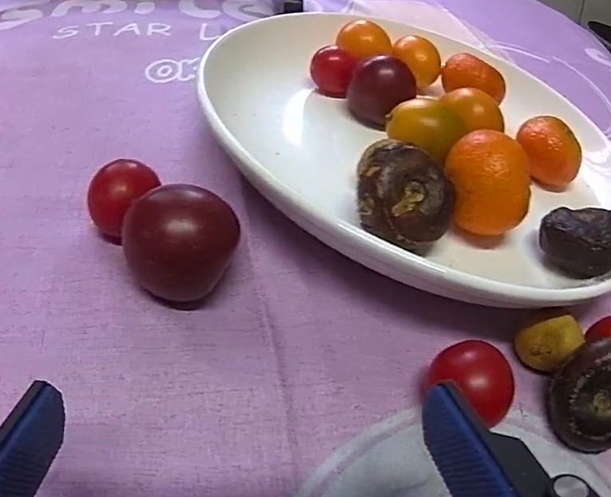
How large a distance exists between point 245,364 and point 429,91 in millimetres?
239

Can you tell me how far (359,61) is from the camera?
0.921 ft

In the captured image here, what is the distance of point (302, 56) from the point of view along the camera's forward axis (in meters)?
0.298

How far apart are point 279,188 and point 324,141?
90 millimetres

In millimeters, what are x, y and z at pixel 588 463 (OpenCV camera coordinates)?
(111, 80, 153)

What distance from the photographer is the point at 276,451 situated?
14.0 centimetres

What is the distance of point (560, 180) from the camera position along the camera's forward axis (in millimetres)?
256

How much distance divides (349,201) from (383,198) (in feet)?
0.124

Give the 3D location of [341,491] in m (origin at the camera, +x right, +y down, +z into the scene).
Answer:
(0.013, 0.073, 0.135)

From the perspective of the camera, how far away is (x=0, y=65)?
0.860 ft

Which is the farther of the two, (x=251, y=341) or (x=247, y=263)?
(x=247, y=263)

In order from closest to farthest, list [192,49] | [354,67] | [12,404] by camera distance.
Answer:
[12,404] < [354,67] < [192,49]

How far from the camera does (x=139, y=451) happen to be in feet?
0.433

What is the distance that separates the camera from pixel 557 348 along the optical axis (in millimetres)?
167

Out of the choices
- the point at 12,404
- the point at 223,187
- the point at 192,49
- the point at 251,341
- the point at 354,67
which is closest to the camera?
the point at 12,404

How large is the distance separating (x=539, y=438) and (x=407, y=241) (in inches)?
3.58

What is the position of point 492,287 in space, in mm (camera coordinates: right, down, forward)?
(63, 12, 155)

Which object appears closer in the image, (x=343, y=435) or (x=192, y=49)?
(x=343, y=435)

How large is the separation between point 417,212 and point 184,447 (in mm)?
118

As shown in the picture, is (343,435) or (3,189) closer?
(343,435)

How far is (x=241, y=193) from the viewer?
0.706 ft

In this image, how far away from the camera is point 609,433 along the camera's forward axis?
5.74 inches

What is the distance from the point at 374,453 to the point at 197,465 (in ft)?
0.181
